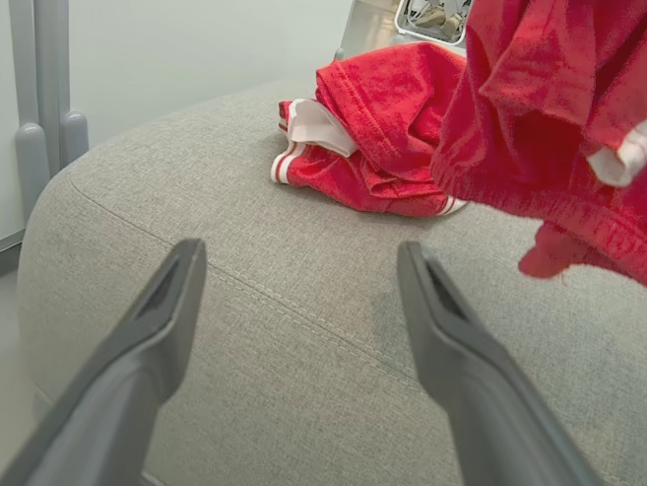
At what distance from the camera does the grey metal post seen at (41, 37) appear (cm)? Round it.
55 centimeters

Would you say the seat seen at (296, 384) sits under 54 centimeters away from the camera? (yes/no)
yes

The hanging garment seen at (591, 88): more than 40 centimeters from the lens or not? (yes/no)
no

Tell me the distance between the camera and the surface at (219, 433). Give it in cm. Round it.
32 centimeters

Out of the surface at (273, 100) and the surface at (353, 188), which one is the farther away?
the surface at (273, 100)

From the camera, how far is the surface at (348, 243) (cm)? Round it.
33 centimeters

